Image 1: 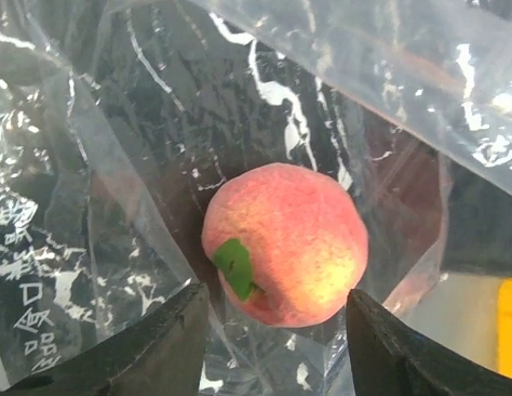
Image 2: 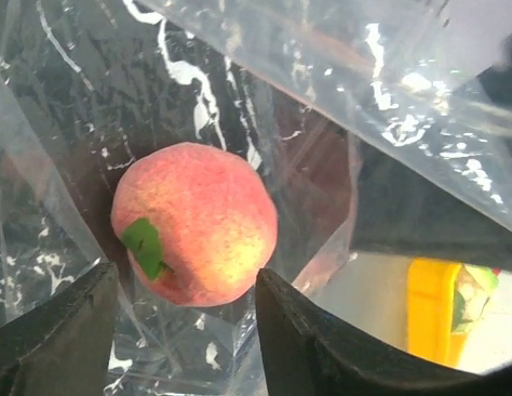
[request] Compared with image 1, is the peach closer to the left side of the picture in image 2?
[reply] yes
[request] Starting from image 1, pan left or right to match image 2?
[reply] right
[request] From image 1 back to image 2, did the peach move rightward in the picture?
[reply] no
